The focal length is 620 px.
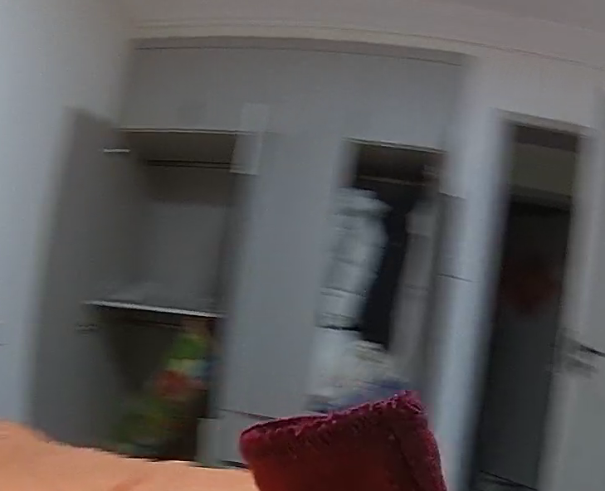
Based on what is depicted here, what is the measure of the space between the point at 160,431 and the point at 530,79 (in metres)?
2.526

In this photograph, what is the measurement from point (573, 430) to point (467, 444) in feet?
2.257

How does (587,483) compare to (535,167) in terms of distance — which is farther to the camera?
(535,167)

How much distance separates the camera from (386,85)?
294.7 centimetres

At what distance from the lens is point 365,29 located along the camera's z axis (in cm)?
298.4

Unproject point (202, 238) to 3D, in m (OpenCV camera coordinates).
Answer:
(-0.591, -0.054, 3.634)

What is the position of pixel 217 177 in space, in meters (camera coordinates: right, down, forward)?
(-0.504, -0.411, 3.640)

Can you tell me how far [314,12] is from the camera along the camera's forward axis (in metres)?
3.047

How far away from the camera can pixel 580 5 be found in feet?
8.598

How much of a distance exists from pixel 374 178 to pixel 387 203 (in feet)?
0.661

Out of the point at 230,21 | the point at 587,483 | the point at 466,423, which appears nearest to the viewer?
the point at 587,483

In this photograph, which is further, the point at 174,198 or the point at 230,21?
the point at 174,198

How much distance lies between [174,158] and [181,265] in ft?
2.040

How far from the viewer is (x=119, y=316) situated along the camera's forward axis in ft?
11.133

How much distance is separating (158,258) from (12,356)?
1.295m

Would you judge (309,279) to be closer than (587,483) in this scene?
No

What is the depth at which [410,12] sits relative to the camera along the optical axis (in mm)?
2962

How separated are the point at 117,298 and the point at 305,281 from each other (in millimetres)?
1077

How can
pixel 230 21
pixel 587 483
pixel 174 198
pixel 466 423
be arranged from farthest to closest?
pixel 174 198 > pixel 230 21 > pixel 466 423 > pixel 587 483

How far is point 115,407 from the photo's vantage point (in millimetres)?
3344

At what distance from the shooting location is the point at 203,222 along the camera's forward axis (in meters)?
3.653

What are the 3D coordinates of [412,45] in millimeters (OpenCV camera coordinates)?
(497, -1012, 2958)

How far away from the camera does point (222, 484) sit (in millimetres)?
1395
